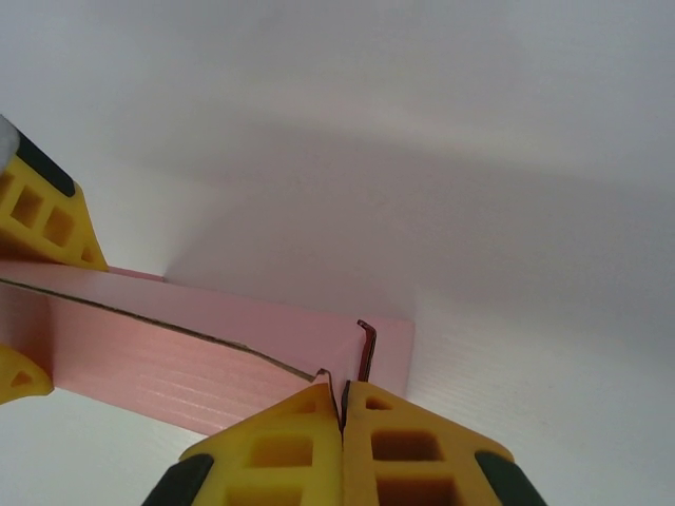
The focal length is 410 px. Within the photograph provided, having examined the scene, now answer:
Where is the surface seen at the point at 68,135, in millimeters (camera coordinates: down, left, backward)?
(-79, 183, -274)

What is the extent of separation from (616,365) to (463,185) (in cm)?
10.2

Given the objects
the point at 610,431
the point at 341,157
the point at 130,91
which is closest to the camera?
the point at 610,431

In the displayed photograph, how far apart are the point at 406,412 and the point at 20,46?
0.380 meters

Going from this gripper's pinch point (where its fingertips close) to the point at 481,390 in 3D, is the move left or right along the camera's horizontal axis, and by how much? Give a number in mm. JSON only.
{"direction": "right", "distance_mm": 62}

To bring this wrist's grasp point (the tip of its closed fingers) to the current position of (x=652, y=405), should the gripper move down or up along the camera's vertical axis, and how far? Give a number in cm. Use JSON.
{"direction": "down", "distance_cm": 2.6}

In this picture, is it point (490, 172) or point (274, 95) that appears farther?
point (274, 95)

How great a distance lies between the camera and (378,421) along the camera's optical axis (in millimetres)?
74

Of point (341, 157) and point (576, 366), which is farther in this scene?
point (341, 157)

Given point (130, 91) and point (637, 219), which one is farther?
point (130, 91)

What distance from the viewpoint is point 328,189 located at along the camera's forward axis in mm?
218

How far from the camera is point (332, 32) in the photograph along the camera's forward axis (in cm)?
23.2

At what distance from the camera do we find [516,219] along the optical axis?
0.191m

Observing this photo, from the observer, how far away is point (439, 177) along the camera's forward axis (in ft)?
0.667

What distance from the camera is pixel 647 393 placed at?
167 mm

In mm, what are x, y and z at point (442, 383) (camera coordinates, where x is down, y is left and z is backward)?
(60, -47, -188)

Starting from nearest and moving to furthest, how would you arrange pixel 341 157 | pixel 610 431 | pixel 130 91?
pixel 610 431 < pixel 341 157 < pixel 130 91

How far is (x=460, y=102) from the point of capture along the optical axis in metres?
0.206

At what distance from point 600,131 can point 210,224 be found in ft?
0.664

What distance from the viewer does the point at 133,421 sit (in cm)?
22.9

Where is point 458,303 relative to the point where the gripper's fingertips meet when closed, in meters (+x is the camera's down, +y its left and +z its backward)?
(-0.012, -0.054, -0.098)

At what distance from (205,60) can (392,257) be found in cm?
17.1

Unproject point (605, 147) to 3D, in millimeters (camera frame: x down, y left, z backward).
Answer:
(-48, -121, -185)

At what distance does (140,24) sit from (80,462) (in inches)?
10.86

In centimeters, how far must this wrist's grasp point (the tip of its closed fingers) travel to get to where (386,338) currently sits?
10.7

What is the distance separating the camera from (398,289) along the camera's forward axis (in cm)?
20.0
